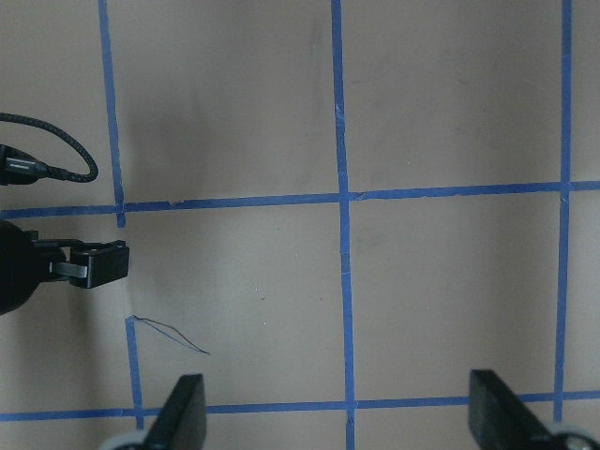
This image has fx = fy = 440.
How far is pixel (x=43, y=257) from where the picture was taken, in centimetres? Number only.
34.9
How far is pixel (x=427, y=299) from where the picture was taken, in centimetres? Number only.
48.7
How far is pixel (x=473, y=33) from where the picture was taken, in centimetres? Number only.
45.1
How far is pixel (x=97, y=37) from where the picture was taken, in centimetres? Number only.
45.7
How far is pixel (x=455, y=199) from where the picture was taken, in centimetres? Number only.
47.3
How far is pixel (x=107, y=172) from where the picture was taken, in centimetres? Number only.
47.4
